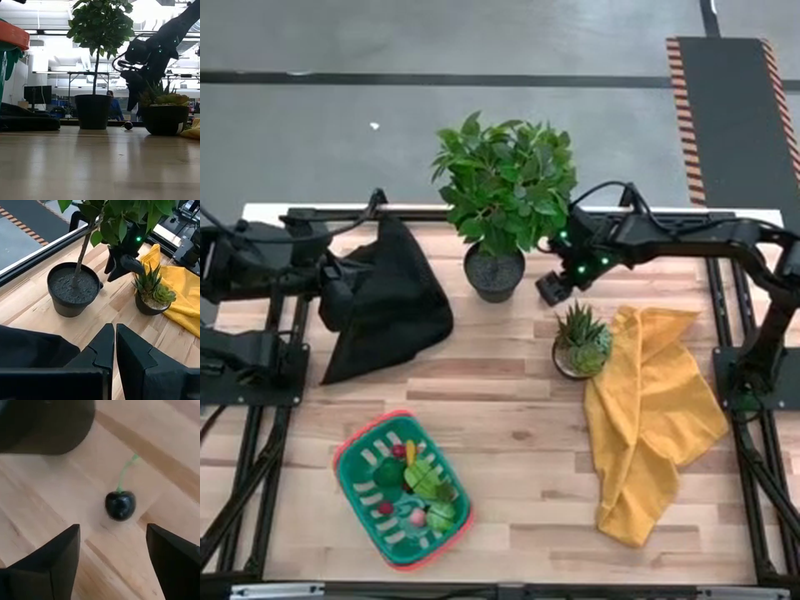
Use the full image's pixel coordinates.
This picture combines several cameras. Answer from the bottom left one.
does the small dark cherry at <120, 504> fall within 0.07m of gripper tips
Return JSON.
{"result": true}
